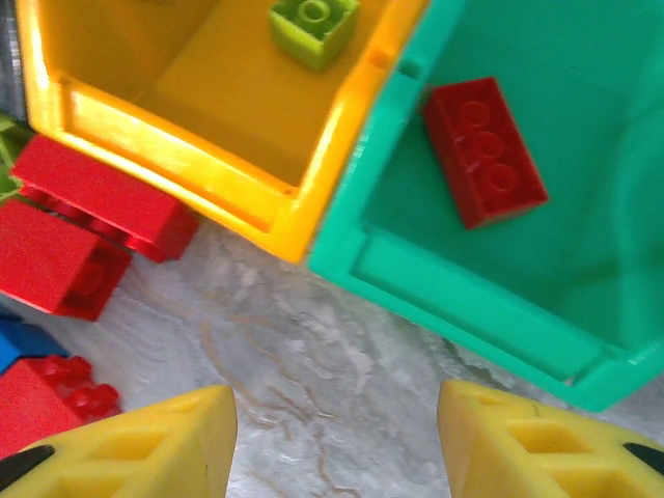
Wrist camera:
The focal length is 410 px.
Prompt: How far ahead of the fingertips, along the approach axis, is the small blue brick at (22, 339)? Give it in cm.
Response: Estimated 4.9 cm.

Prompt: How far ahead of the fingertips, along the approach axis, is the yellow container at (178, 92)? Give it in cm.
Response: Estimated 14.1 cm.

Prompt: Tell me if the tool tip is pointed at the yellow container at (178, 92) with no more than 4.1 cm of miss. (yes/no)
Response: No.

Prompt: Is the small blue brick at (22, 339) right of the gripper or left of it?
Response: Left, that's it.

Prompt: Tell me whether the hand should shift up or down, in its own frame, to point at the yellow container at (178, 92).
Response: The gripper should go up.

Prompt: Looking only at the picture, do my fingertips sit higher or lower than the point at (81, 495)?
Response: In the picture, the fingertips appear higher than the point at (81, 495).

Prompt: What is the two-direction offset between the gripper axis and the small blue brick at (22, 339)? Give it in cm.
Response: Move the gripper 11.4 cm to the left and 2.0 cm down.

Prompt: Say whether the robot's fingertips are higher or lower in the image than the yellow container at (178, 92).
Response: In the image, the robot's fingertips appear lower than the yellow container at (178, 92).

